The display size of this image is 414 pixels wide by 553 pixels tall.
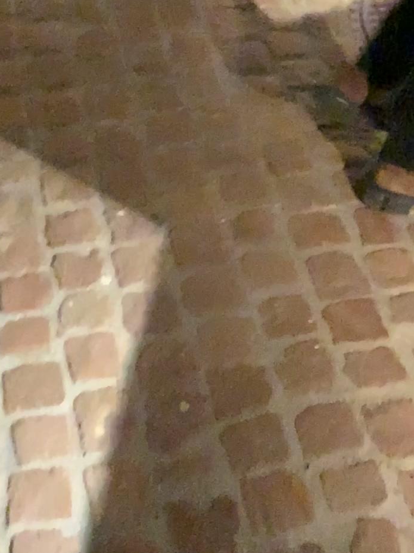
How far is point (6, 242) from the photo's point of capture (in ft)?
5.54

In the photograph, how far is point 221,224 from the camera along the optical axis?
174 cm

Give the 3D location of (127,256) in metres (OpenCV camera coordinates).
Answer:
(-0.14, -0.04, 1.68)

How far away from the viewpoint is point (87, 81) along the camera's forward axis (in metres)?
1.96

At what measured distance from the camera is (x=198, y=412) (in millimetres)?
1502

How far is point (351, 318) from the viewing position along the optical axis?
1626mm

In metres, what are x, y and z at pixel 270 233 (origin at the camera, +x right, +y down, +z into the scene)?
(0.11, -0.08, 1.73)

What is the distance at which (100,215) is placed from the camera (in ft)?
5.70

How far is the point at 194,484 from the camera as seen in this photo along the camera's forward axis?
1.43 metres

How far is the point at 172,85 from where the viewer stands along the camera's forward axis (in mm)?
1970

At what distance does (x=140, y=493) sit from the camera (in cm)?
142
